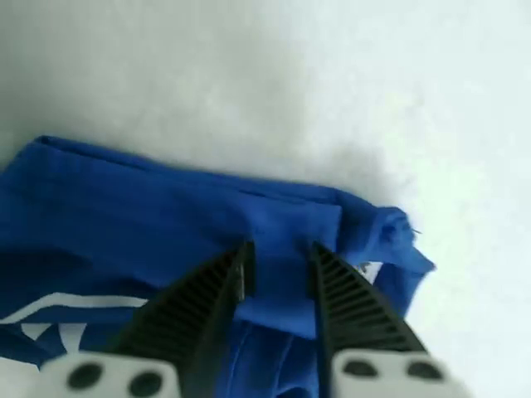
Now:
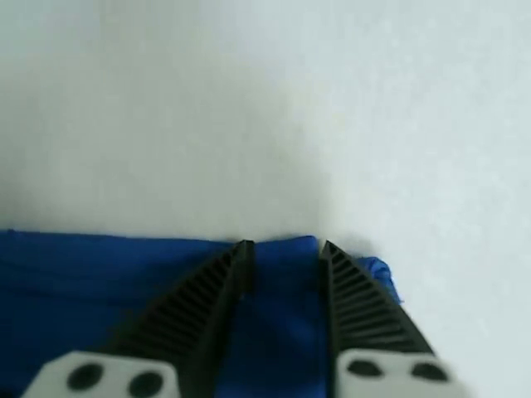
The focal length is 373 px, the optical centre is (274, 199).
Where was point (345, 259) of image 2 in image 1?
on the gripper
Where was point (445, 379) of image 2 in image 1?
on the gripper
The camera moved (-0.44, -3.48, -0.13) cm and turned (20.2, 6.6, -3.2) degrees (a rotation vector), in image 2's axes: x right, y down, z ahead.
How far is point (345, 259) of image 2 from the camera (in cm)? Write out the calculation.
In image 1: it moves with the camera, so can't triangulate
Estimated depth ≈ 11.4 cm
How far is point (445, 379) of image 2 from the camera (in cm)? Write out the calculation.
In image 1: it moves with the camera, so can't triangulate
Estimated depth ≈ 7.4 cm
